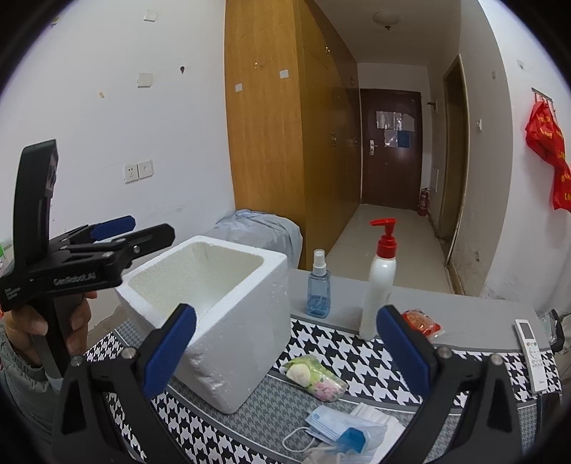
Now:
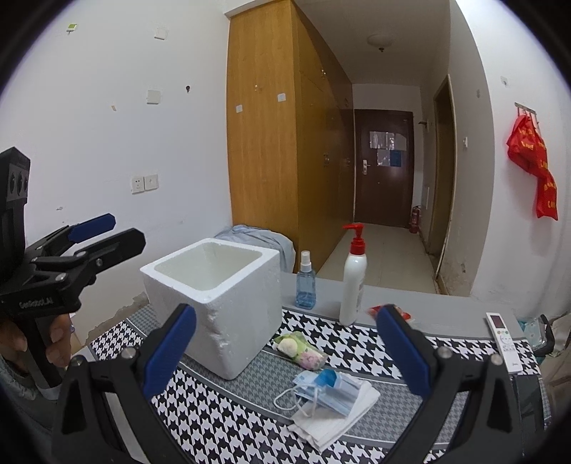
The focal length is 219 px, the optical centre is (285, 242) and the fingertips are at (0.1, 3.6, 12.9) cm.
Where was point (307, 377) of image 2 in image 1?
[322, 416]
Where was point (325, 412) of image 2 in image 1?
[343, 456]
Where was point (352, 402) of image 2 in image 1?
[376, 446]
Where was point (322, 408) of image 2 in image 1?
[339, 452]
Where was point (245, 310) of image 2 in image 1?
[243, 339]
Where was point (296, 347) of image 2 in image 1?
[309, 376]
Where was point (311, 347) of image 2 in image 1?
[327, 374]
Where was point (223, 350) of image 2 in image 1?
[217, 391]
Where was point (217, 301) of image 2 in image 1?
[201, 343]
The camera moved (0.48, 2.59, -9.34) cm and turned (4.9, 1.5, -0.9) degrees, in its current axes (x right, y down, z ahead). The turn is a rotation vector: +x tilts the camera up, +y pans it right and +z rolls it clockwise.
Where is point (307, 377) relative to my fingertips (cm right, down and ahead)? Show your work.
Match in image 1: (322, 416)
Lens distortion: too large to triangulate
Depth by eye ≈ 27.0 cm
Right of the camera ≈ 3.0 cm
Down from the camera ≈ 19.3 cm
Offset = (right, down, depth) - fingertips = (3.0, 19.3, 27.0) - (0.1, 3.6, 12.9) = (2.9, 15.7, 14.1) cm
Between the fingers? no
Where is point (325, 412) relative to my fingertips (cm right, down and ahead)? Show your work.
Match in image 1: (343, 456)
Lens distortion: too large to triangulate
Depth by eye ≈ 21.8 cm
Right of the camera ≈ 5.1 cm
Down from the camera ≈ 22.0 cm
Offset = (right, down, depth) - fingertips = (5.1, 22.0, 21.8) - (0.1, 3.6, 12.9) = (5.0, 18.4, 8.9) cm
Between the fingers? no
